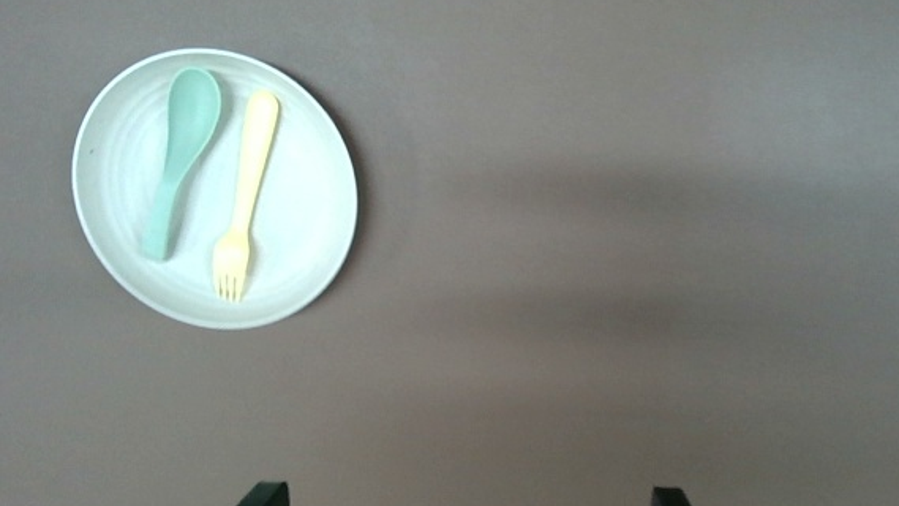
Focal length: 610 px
Judging from the image, how far is the plate at (307, 207) from the fork at (261, 109)? -> 77 millimeters.
Can I get the width of the plate? -> 201 millimeters.
How far off is the plate from whoever took this picture? -> 465 millimeters.
